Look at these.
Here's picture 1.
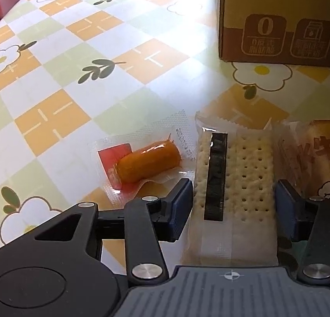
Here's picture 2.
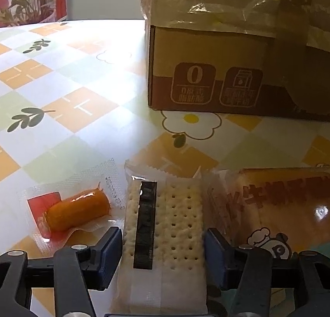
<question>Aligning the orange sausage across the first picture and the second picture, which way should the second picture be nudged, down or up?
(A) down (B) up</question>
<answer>B</answer>
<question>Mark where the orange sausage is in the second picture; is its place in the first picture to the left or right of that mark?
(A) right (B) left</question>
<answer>A</answer>
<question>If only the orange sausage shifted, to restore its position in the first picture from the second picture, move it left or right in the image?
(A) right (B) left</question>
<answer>A</answer>
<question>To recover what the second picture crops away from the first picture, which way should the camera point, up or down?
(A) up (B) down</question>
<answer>B</answer>
